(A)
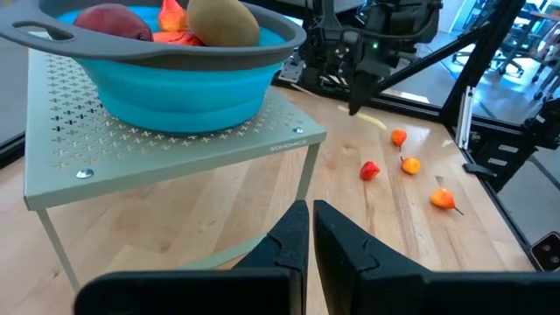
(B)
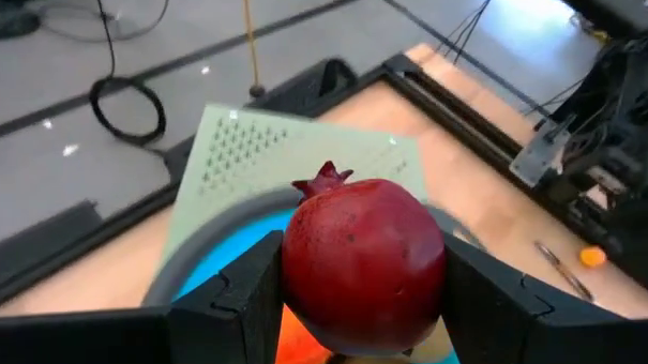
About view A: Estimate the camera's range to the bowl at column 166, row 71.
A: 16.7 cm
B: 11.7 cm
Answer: A
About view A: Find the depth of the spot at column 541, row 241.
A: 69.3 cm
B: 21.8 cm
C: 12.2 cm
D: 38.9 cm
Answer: D
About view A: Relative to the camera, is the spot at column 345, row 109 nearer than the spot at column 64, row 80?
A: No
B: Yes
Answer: A
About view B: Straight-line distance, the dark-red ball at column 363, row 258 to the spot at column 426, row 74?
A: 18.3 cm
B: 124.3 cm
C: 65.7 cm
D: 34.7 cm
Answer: C
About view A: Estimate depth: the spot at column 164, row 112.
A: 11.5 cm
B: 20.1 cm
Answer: B
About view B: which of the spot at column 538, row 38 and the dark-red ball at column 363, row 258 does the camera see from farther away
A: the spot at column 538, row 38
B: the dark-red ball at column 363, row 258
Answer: A
